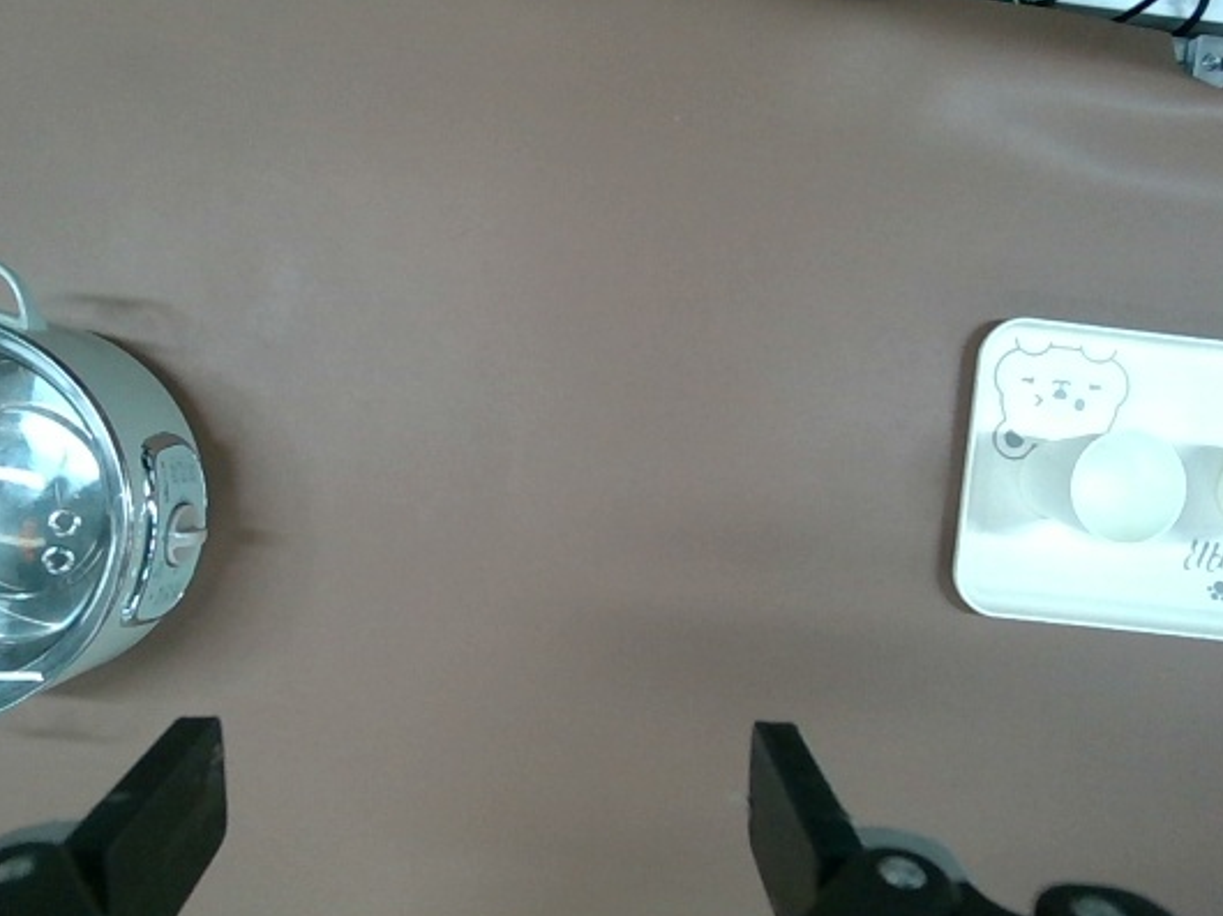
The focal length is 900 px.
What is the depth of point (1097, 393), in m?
0.66
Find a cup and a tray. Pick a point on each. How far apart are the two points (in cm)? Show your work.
Cup: pixel (1129, 485), depth: about 60.5 cm
Tray: pixel (1021, 561), depth: about 66.0 cm
Gap in the image plane: about 7.5 cm
Depth gap = 66.0 - 60.5 = 5.5 cm
Total distance = sqrt(gap in the image plane^2 + depth gap^2) = sqrt(7.5^2 + 5.5^2) = 9.3 cm
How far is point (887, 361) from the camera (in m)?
0.66
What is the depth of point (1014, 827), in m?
0.67
